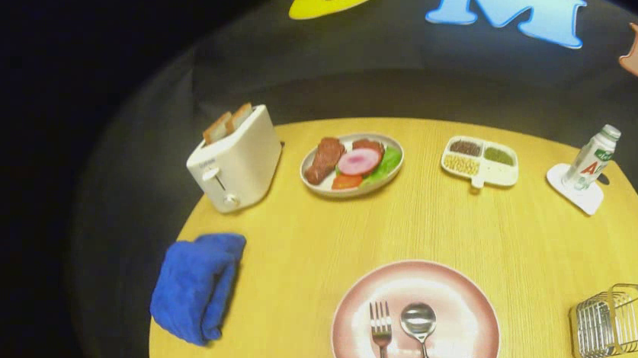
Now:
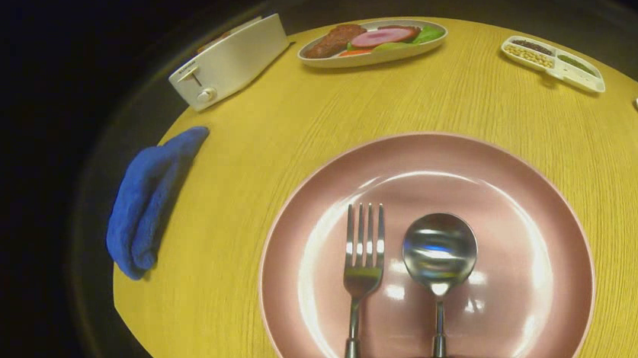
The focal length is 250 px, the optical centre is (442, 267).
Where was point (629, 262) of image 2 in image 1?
[535, 307]
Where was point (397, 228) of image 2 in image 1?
[396, 311]
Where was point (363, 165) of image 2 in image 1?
[373, 280]
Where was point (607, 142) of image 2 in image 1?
[516, 230]
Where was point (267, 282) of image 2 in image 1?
[333, 342]
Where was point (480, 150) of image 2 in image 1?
[430, 266]
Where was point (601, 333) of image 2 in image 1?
[523, 351]
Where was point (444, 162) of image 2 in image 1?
[413, 274]
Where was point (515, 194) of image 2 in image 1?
[452, 286]
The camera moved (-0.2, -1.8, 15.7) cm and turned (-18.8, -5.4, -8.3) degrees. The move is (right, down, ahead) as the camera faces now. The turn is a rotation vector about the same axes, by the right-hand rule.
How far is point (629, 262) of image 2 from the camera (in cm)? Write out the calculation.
In image 1: (535, 307)
Lens distortion: too large to triangulate
Depth ≈ 17.6 cm
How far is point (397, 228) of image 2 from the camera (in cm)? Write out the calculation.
In image 1: (396, 311)
Lens distortion: too large to triangulate
Depth ≈ 14.8 cm
